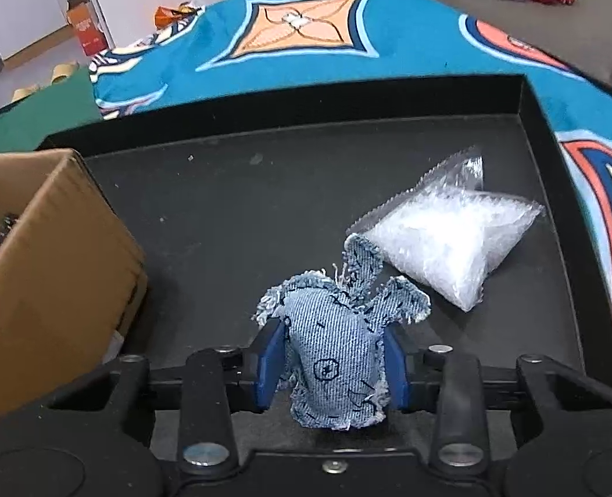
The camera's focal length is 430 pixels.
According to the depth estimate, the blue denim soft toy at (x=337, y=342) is 13 cm from the camera.
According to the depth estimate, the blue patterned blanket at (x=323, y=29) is 42 cm from the camera.
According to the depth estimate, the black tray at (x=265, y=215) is 27 cm from the camera.
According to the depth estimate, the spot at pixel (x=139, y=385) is 8 cm from the camera.
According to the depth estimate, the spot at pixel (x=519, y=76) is 25 cm from the camera.
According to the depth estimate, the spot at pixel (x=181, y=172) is 31 cm from the camera.
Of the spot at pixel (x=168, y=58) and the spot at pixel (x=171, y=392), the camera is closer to the spot at pixel (x=171, y=392).
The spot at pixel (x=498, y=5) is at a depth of 49 cm.
